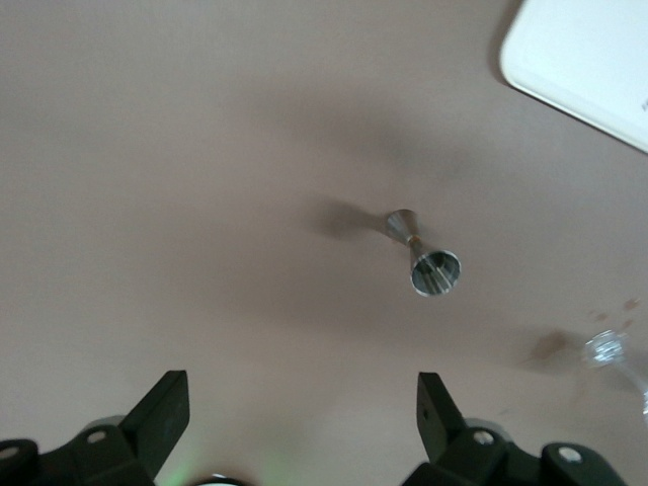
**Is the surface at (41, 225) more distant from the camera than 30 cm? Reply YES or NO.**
YES

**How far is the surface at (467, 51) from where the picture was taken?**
~38.6 cm

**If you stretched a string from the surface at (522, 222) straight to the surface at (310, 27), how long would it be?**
~33.2 cm

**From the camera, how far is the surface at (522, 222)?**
~48.1 cm

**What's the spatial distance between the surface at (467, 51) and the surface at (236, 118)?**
~23.9 cm

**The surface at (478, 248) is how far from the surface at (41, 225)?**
~49.8 cm

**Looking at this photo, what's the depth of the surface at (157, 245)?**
~43.6 cm

